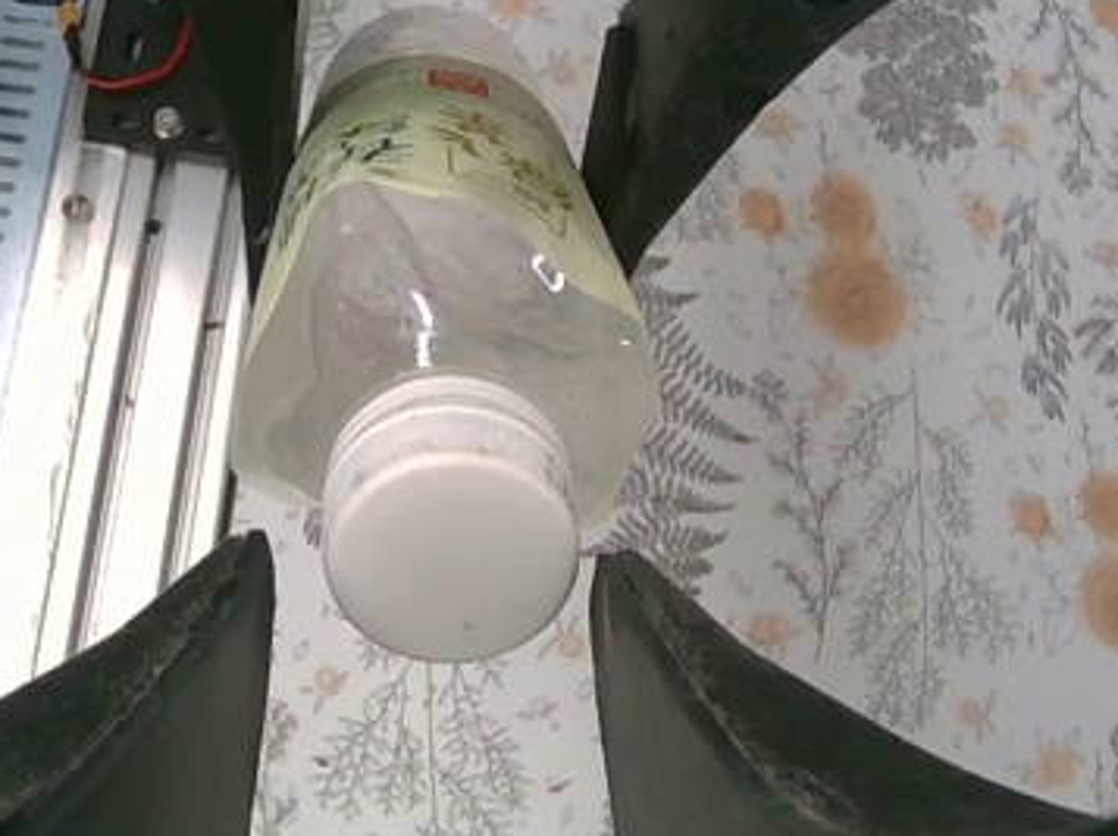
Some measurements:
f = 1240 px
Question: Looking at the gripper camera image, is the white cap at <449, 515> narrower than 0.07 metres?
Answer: Yes.

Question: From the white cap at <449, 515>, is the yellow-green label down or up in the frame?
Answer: up

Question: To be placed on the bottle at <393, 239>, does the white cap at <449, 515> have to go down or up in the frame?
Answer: up

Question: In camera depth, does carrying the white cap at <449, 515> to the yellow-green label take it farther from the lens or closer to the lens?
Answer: farther

